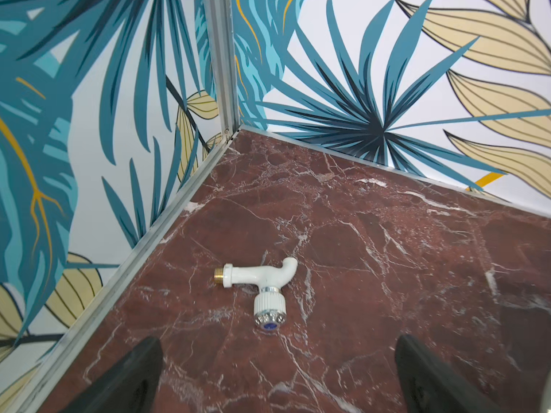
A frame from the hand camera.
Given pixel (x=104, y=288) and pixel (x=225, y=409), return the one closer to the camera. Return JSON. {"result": "pixel (x=225, y=409)"}
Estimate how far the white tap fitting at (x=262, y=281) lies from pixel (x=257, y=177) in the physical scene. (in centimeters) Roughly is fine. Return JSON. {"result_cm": 19}
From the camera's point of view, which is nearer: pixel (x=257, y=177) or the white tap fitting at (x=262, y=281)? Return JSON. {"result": "white tap fitting at (x=262, y=281)"}
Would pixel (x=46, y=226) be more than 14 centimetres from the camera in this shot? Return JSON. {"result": true}
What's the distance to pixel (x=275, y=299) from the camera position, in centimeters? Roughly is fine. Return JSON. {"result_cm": 28}
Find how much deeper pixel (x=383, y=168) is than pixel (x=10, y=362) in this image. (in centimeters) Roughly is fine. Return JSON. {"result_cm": 20}
